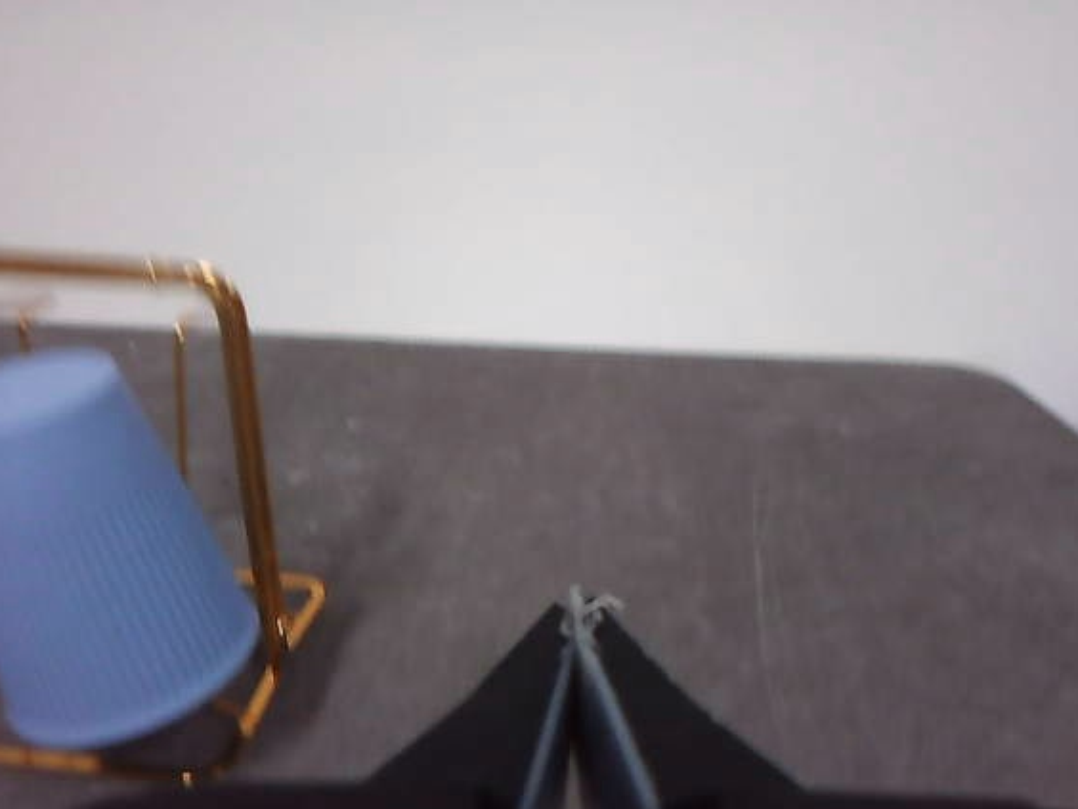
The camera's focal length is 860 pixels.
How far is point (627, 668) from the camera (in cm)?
10.5
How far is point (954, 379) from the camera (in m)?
0.761
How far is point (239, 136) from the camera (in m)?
0.685
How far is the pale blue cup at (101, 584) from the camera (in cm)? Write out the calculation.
True size ≈ 12.2 cm
Edge pixels: (20, 357), (154, 729)
Apparent size = sqrt((154 - 20)^2 + (729 - 357)^2) = 395 px
Distance from the camera = focal length * true size / apparent size = 860 * 12.2 / 395 = 26.6 cm
